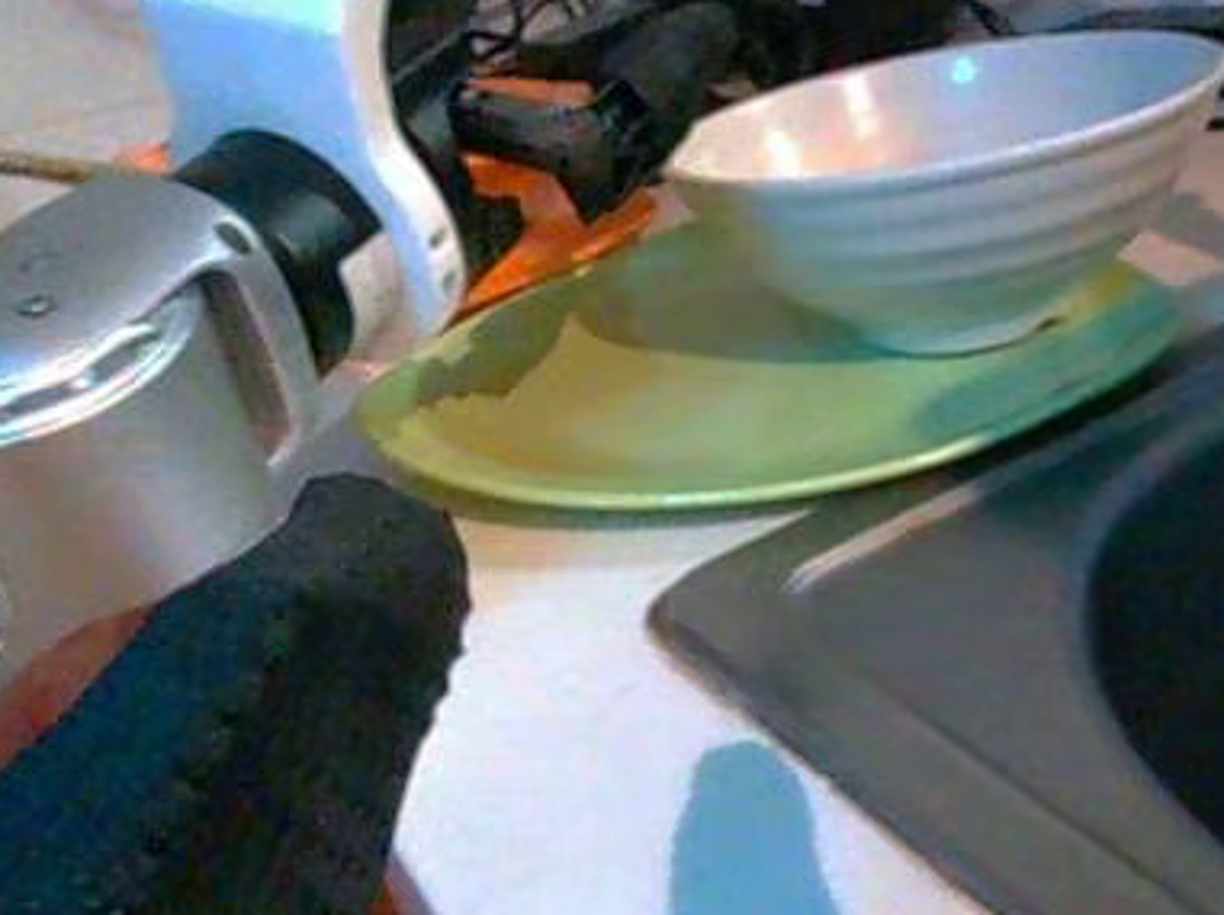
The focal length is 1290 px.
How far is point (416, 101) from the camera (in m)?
0.263
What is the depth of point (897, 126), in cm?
43.9
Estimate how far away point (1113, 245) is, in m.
0.342
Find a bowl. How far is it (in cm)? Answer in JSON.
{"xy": [952, 181], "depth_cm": 30.2}
